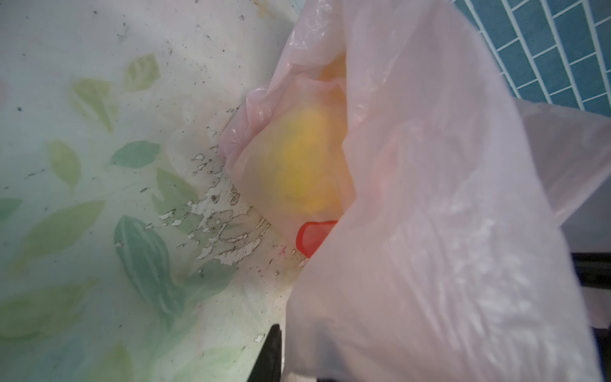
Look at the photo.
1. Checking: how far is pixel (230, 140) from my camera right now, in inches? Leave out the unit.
6.7
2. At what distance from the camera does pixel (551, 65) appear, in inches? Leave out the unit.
19.1
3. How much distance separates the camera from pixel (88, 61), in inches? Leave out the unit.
5.2
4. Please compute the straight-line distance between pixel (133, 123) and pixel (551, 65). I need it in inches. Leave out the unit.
31.7
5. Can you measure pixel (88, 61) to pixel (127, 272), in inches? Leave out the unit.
4.9
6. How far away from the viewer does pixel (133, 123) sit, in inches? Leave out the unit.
5.5
